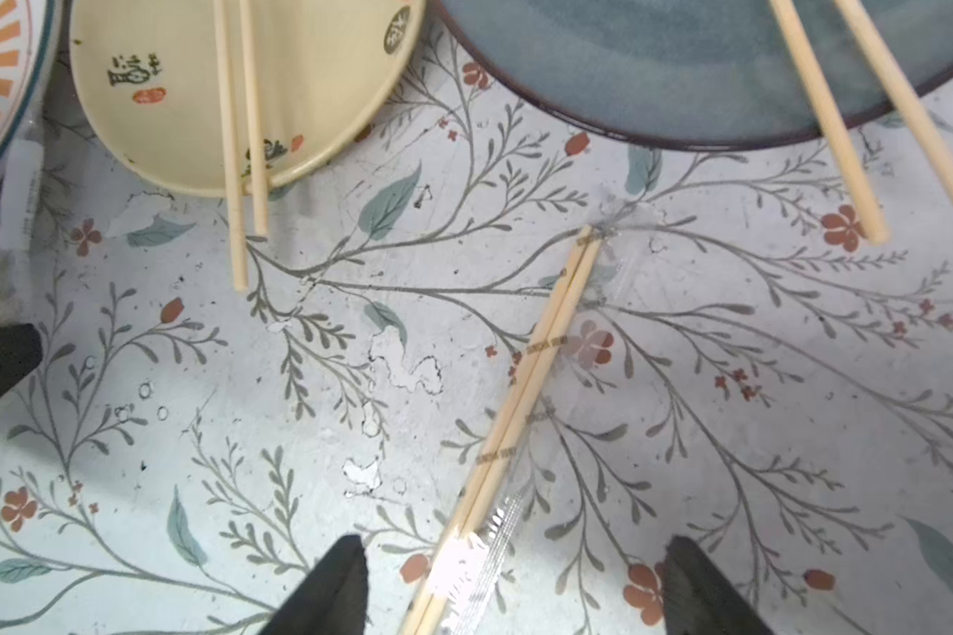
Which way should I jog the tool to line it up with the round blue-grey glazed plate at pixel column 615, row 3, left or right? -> right
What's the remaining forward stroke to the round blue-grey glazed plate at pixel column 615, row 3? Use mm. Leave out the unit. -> 128
